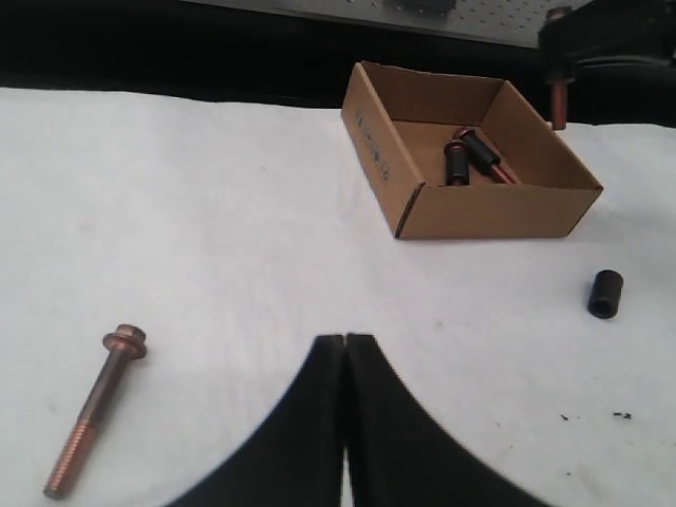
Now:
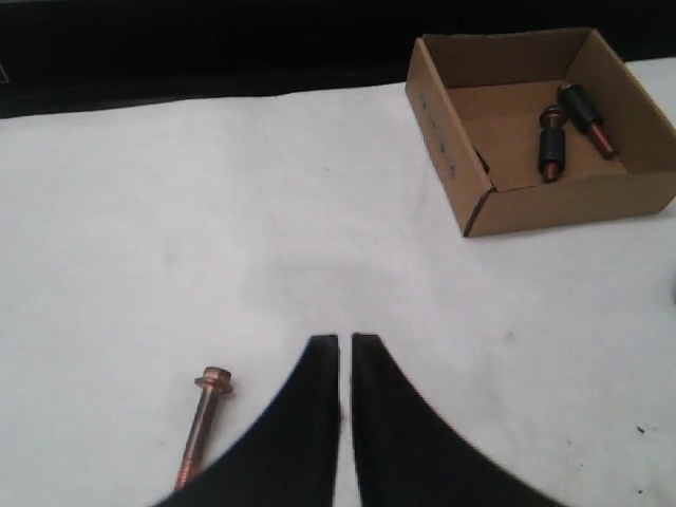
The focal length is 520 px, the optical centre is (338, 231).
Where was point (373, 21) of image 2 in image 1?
[313, 53]
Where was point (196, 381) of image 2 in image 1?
[105, 340]
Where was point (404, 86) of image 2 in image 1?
[339, 111]
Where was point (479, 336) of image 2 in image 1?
[409, 324]
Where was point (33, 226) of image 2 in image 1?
out of view
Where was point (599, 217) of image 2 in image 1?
[516, 232]
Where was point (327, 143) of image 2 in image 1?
[265, 146]
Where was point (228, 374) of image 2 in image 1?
[143, 335]
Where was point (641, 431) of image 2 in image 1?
[565, 419]
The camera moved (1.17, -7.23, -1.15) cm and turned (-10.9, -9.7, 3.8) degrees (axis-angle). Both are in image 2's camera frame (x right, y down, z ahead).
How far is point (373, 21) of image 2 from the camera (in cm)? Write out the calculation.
Match in image 1: (313, 53)
Lens distortion: small
Corrected for the turn = (313, 53) rotated by (10.9, 9.7, -3.8) degrees = (387, -69)
Disparity in y = -69 − 21 = -90 px
Pixels from centre = -69 − 231 = -300 px
Depth = (focal length × move down − pixels from centre × move ahead) ÷ disparity = (520 × (-7.23) − (-300) × (-1.15)) ÷ (-90) = (-3759.6 − 345) ÷ (-90) = -4104.6 ÷ (-90) = 45.6 cm
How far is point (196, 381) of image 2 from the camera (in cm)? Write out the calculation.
Match in image 1: (105, 340)
Lens distortion: small
Corrected for the turn = (105, 340) rotated by (10.9, 9.7, -3.8) degrees = (212, 247)
Disparity in y = 247 − 381 = -134 px
Pixels from centre = 247 − 231 = 16 px
Depth = (focal length × move down − pixels from centre × move ahead) ÷ disparity = (520 × (-7.23) − 16 × (-1.15)) ÷ (-134) = (-3759.6 − (-18.4)) ÷ (-134) = -3741.2 ÷ (-134) = 27.9 cm
